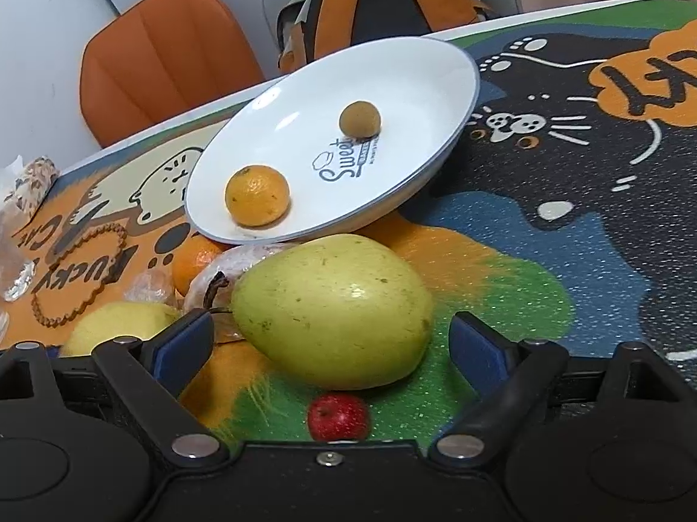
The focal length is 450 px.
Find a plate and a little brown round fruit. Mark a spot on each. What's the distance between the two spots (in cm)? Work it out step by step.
Plate: at (422, 83), depth ≈ 29.7 cm
Little brown round fruit: at (361, 118), depth ≈ 29.5 cm
Gap across the image ≈ 5.0 cm
Depth gap = 29.7 − 29.5 = 0.2 cm
Distance = √(gap across the image² + depth gap²) = √(5.0² + 0.2²) = 5.0 cm
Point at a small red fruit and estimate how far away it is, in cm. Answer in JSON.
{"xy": [338, 415], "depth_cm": 15.5}
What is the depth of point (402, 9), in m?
0.600
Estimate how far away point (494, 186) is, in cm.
23.1
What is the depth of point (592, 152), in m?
0.213
